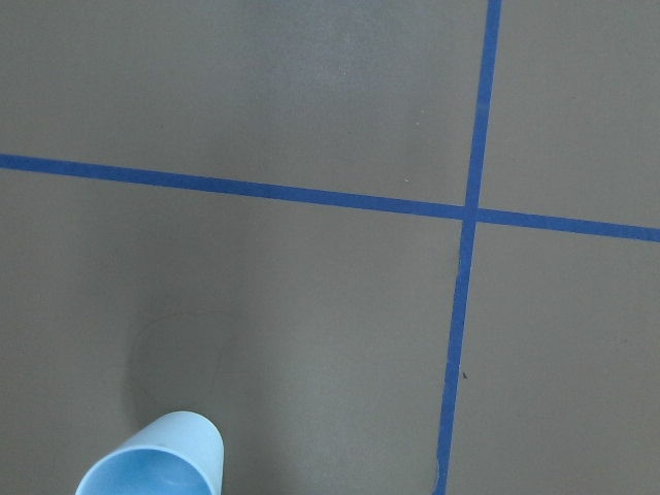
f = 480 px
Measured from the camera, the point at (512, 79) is fourteen inches away.
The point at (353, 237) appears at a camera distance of fourteen inches.
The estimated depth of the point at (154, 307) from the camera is thirteen inches.
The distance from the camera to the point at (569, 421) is fourteen inches.
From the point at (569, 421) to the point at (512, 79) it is ten inches.
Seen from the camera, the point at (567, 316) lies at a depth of fourteen inches.
